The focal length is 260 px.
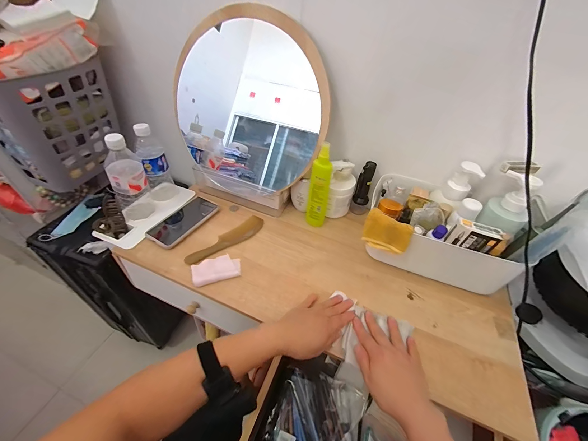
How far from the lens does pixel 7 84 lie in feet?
1.71

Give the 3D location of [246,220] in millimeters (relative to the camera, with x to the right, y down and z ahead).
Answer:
(-121, 0, 652)

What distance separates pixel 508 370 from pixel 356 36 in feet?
2.14

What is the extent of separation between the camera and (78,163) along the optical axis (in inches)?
28.12

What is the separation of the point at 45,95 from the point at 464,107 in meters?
0.90

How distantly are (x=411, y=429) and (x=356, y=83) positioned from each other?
0.60 meters

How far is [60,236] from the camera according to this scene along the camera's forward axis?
2.309 ft

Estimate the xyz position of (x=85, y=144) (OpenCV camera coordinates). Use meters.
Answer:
(-0.576, -0.210, 0.708)

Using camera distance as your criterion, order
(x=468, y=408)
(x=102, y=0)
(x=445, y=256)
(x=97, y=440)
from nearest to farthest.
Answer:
(x=97, y=440) < (x=468, y=408) < (x=445, y=256) < (x=102, y=0)

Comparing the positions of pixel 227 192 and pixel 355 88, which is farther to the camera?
pixel 227 192

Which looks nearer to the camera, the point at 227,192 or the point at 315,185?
the point at 315,185

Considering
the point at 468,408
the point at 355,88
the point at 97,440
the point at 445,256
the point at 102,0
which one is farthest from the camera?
the point at 102,0

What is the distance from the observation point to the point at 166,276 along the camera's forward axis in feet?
1.68

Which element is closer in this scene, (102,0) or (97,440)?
(97,440)

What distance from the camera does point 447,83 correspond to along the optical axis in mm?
499

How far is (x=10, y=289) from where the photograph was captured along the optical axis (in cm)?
127.6

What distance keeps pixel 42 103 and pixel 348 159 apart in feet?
2.36

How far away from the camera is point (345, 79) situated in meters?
0.55

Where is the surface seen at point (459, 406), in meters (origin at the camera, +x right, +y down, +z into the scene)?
(0.251, 0.283, 0.389)

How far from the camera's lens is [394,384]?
0.36m

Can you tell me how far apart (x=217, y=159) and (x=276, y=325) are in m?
0.59

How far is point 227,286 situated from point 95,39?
0.70 metres

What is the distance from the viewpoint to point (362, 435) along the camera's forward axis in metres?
0.45
